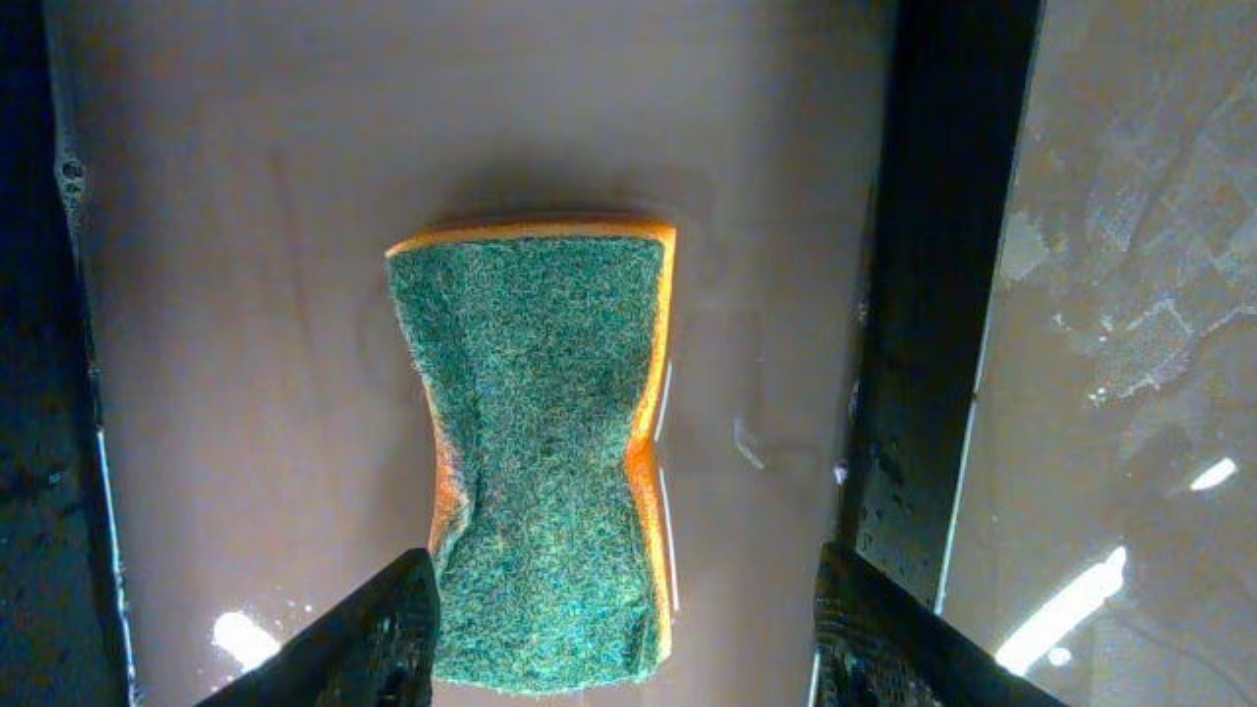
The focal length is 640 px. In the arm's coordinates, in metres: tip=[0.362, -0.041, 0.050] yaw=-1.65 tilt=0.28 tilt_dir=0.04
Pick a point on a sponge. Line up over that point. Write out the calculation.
Sponge: pixel (531, 301)
Going straight down, the gripper lands at: (632, 490)
Error right in the picture ≈ -0.019 m
Error up in the picture ≈ 0.039 m
Picture right, in the arm's axes = (cos(yaw), sin(yaw)) = (cos(-1.65), sin(-1.65)) = (-0.079, -0.997)
Picture up, in the arm's axes = (-sin(yaw), cos(yaw)) = (0.997, -0.079)
Move = error right * picture right + error up * picture up = -0.019 * (-0.079, -0.997) + 0.039 * (0.997, -0.079) = (0.040, 0.016) m
Target = tip + move = (0.362, -0.041) + (0.040, 0.016) = (0.402, -0.025) m
Distance to move = sqrt(0.040^2 + 0.016^2) = 0.043 m
Lined up before moving (within 0.02 m)? 0.043 >= 0.02, so no
